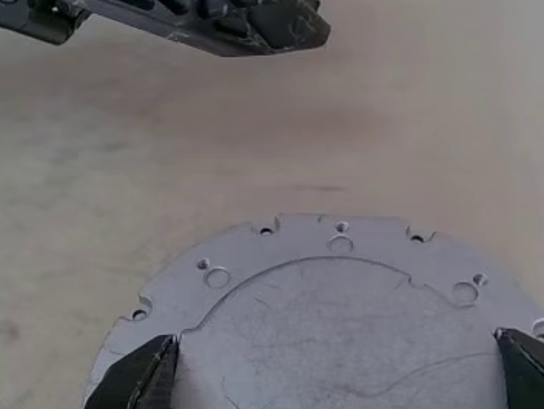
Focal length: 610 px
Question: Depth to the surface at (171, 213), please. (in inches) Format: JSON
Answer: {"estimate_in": 7.2}

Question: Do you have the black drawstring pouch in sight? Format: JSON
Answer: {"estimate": false}

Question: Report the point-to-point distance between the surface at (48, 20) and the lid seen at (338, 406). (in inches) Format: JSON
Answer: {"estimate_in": 4.9}

